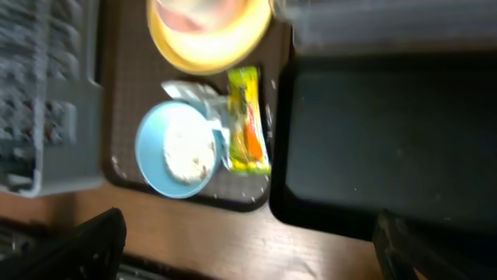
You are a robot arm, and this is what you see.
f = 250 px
[request] How far forward of the tool tip is the bowl @ (172, 111), along the tool axis? No need to be exact. Don't use digits.
[reply] Two hundred sixty-three millimetres.
[request] Where is the black tray @ (385, 140) left-right relative to the gripper fingers, and how far? No need to be exact. Don't use digits.
[reply] Right one hundred fifty-four millimetres.
[request] How far to the side of the end effector does the bowl @ (172, 111) lie? No need to be exact. Don't use digits.
[reply] Left one hundred five millimetres.
[request] Along the approach direction, how far must the gripper still advance to reach the black tray @ (385, 140)? No need to be exact. Don't use digits.
[reply] One hundred eighty-three millimetres.
